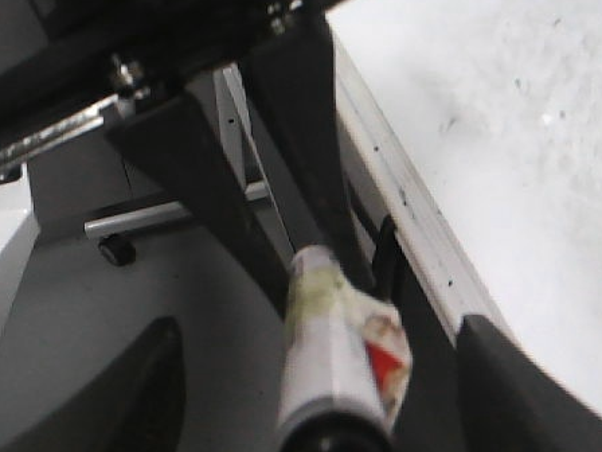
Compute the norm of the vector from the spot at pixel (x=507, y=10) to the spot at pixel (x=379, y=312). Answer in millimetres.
Best guess: 194 mm.
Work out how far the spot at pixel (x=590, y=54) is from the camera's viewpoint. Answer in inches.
I'd estimate 9.7 in.
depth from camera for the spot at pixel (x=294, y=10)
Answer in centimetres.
That's 15.8 cm.
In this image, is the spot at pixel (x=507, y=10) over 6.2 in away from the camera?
yes
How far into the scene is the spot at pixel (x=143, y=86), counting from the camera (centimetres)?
I'd estimate 15.3 cm.
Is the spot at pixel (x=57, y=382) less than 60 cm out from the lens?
no
